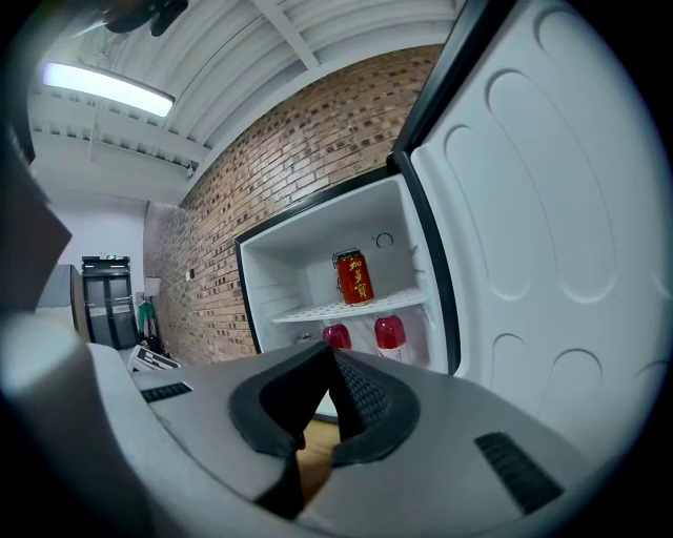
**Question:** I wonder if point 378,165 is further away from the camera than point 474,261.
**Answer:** yes

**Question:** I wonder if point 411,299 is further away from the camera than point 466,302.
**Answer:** yes

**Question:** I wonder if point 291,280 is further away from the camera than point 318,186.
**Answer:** no

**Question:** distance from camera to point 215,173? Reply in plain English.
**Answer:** Close to 1108 millimeters.

